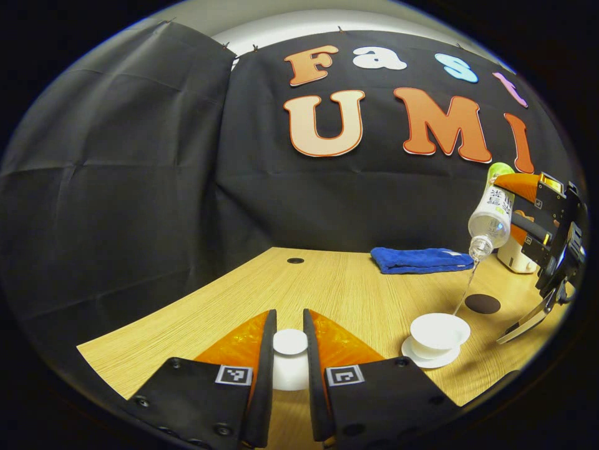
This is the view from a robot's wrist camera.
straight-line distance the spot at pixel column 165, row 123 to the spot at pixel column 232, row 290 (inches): 24.2
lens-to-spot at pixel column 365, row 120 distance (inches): 24.2
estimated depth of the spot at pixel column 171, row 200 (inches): 20.3
